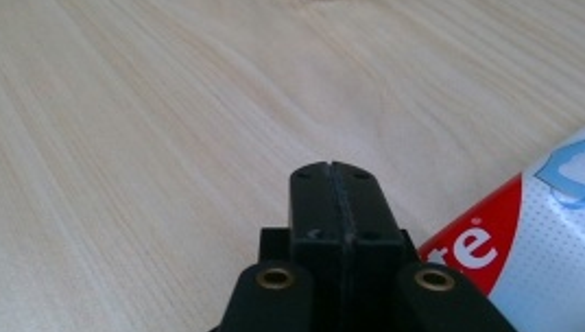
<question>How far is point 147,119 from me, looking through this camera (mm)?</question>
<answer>It's about 176 mm away.</answer>
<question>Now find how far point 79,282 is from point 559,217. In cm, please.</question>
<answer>That's roughly 13.5 cm.</answer>
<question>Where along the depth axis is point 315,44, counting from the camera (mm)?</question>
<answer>Estimated at 187 mm.</answer>
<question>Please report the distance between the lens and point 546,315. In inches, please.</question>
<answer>The camera is 4.0 in from point 546,315.</answer>
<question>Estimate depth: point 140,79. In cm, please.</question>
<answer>About 18.7 cm from the camera.</answer>
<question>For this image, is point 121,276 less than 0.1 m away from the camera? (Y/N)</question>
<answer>N</answer>
